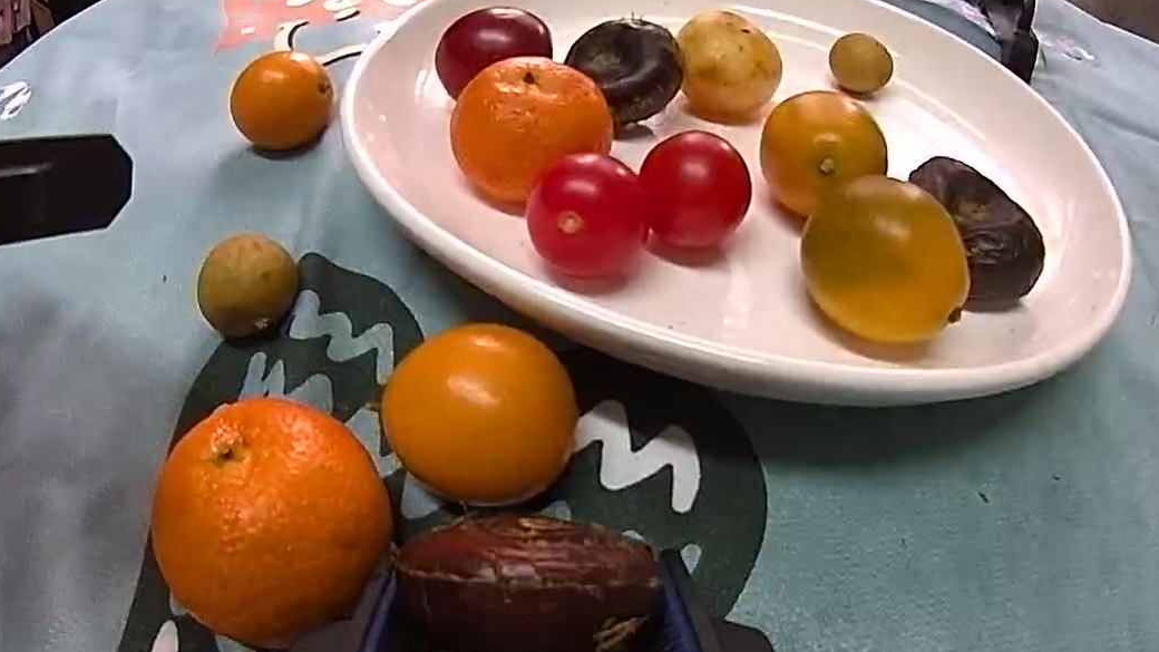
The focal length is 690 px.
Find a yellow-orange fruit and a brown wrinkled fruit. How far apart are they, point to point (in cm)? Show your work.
Yellow-orange fruit: pixel (476, 412), depth: about 12.1 cm
Brown wrinkled fruit: pixel (528, 590), depth: about 9.1 cm
Offset across the image: about 2.5 cm
Depth offset = 12.1 - 9.1 = 3.0 cm
Distance = sqrt(offset across the image^2 + depth offset^2) = sqrt(2.5^2 + 3.0^2) = 3.9 cm
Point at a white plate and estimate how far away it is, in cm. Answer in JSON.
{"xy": [1083, 292], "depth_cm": 13.9}
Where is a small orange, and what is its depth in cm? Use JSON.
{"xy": [283, 97], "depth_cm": 21.2}
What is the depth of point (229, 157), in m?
0.229
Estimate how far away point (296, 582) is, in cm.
10.0
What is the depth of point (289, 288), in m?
0.167
